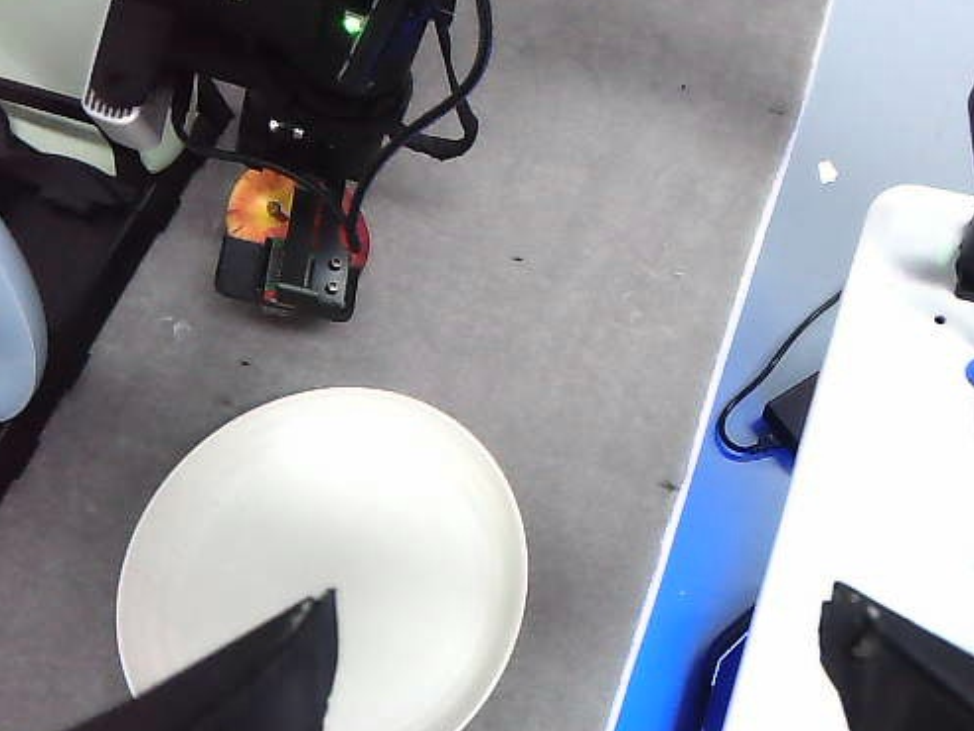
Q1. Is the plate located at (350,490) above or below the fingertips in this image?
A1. above

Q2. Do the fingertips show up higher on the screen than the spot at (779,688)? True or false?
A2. true

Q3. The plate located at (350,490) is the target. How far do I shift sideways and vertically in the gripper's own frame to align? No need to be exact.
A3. 121 mm left, then 121 mm down

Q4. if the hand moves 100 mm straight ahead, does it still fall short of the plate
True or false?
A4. true

